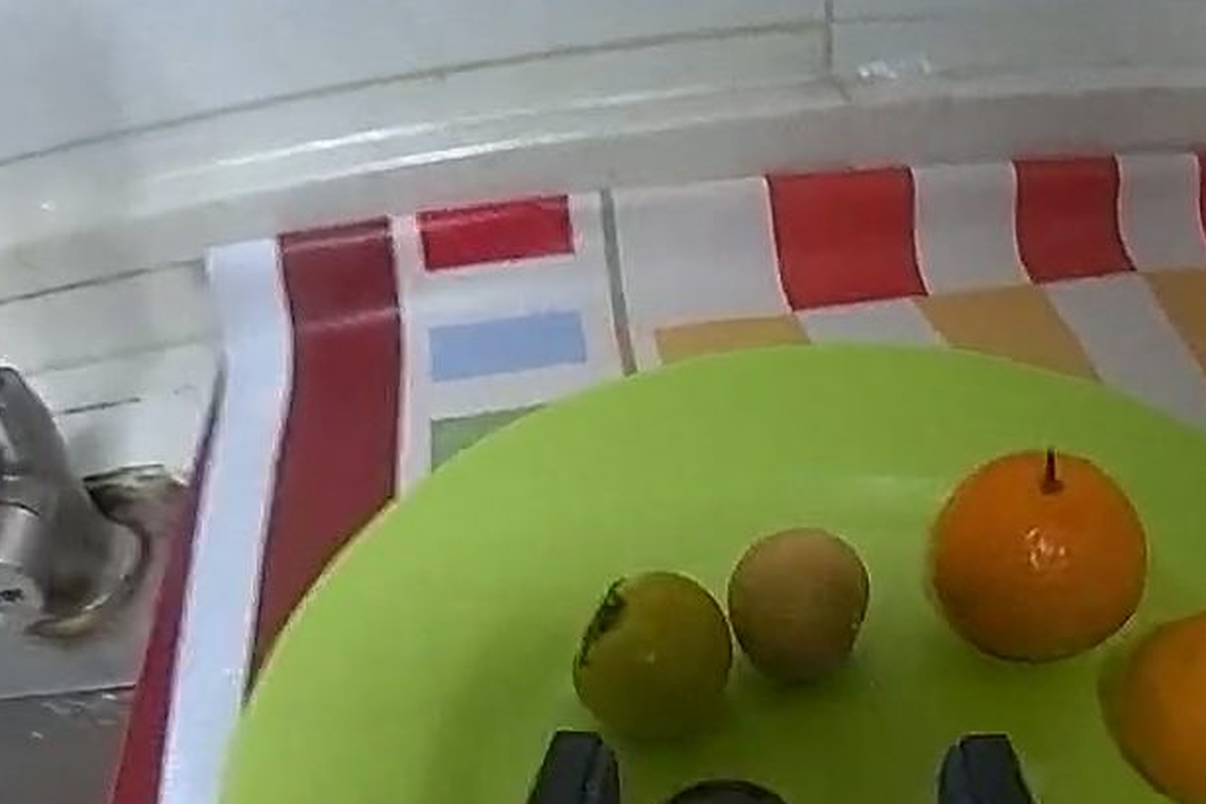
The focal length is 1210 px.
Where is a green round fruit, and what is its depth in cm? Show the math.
Location: (655, 650)
Edge pixels: (628, 738), (682, 576)
Size in pixels = sqrt((682 - 628)^2 + (738 - 576)^2) = 171 px
Real size ≈ 3.0 cm
Distance from the camera = focal length * real size / size in pixels = 1210 * 3.0 / 171 = 21.2 cm
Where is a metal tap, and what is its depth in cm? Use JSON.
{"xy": [46, 559], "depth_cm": 23.5}
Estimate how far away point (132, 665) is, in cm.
25.0
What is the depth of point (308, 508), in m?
0.268
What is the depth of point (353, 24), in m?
0.291
